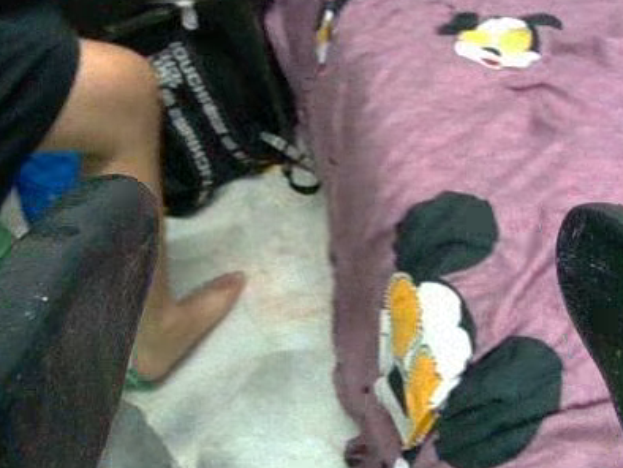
- Could you estimate how far the surface at [176, 326] is from the camera?
- 96.7 centimetres
- Find the distance between the surface at [155, 348] and the camera.
- 95.1 centimetres
- Depth of the surface at [294, 413] from the viewer?
- 92.9 centimetres
- I want to know how far the surface at [294, 413] is from the surface at [261, 351].
- 12.2 centimetres
- Work out which of the surface at [568, 222] and the surface at [527, 95] is closer to the camera.
- the surface at [568, 222]
- How far away does the surface at [261, 351] sit from the point where this was shot?
- 101.3 centimetres
- distance from camera to the surface at [603, 449]?
- 37.1 centimetres
